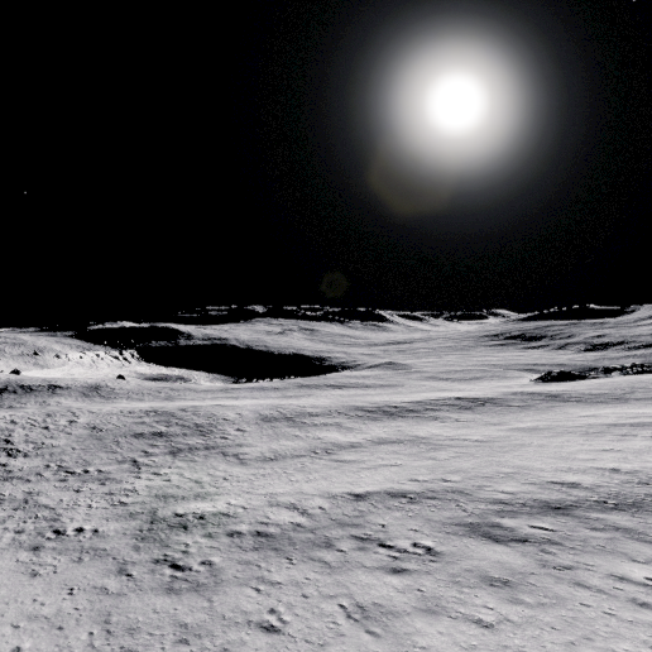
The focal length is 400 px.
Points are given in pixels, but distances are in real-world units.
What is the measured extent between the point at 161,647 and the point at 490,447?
80.5 ft

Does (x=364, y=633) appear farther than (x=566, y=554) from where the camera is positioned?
No

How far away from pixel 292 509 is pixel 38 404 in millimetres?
74466

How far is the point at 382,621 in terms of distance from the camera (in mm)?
10258

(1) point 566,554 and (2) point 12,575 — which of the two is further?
(2) point 12,575

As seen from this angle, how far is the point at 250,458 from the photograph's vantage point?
30.6 metres

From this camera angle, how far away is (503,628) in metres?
9.73

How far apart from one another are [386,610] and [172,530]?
1121 centimetres

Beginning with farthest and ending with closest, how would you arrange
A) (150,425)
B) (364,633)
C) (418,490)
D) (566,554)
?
(150,425) → (418,490) → (566,554) → (364,633)

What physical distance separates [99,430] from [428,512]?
35.8 meters

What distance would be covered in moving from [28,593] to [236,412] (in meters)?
35.8

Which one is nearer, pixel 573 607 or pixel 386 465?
pixel 573 607

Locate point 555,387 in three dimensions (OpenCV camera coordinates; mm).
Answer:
(32937, 9313, 60649)

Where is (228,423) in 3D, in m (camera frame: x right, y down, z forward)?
(-10.75, 10.91, 42.96)

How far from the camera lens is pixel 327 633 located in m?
9.89

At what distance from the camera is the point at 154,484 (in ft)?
82.5

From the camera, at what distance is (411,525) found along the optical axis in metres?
16.1

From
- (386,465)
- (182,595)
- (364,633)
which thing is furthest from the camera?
(386,465)

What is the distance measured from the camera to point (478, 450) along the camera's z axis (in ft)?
92.6

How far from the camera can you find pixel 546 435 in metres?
31.8

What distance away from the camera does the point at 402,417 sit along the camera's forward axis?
4467 centimetres

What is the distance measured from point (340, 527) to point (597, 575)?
8.53 m

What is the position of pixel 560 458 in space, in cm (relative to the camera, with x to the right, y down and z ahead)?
(1356, 787, 2433)
